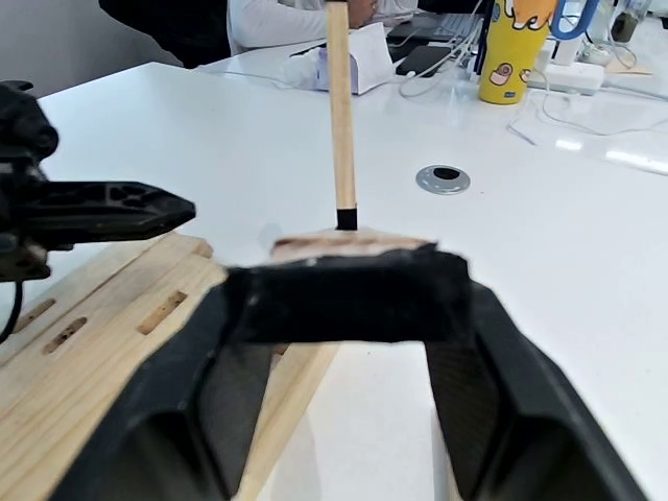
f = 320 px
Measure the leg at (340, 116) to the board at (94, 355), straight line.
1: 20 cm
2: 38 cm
1
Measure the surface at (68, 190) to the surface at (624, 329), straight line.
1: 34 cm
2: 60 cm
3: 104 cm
1
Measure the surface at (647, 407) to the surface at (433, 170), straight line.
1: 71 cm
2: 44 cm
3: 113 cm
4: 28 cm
4
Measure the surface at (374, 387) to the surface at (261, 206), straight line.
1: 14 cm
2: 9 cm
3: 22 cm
3
